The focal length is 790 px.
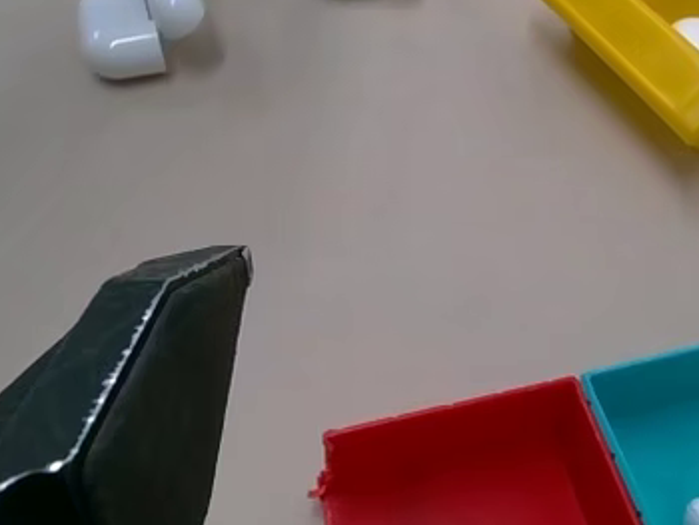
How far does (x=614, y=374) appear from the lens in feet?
0.664

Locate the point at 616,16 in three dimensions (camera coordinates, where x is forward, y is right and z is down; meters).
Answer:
(0.291, 0.102, -0.095)

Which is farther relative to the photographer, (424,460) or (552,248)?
(552,248)

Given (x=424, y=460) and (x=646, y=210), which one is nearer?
(x=424, y=460)

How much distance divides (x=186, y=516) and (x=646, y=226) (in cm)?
23.0

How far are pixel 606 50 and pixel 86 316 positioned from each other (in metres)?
0.265

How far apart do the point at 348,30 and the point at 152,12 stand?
0.080 meters

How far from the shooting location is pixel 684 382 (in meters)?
0.216

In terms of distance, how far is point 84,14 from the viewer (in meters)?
0.320

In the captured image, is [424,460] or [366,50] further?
[366,50]

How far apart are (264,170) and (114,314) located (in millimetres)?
220

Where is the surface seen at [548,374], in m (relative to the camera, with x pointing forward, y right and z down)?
(0.236, 0.060, 0.034)

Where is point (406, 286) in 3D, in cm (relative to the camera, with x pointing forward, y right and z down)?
(25.6, 1.9, 0.8)

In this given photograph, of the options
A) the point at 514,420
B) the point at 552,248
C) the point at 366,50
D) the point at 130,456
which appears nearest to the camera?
the point at 130,456

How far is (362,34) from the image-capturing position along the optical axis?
0.337 meters

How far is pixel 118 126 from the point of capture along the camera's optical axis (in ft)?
0.998

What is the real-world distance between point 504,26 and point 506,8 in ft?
0.043

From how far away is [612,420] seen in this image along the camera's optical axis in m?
0.219

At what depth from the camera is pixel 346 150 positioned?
11.63 inches

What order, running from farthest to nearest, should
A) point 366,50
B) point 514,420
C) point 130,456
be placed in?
point 366,50 → point 514,420 → point 130,456

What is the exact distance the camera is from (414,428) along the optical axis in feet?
0.642

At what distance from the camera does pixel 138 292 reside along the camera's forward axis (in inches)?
2.98
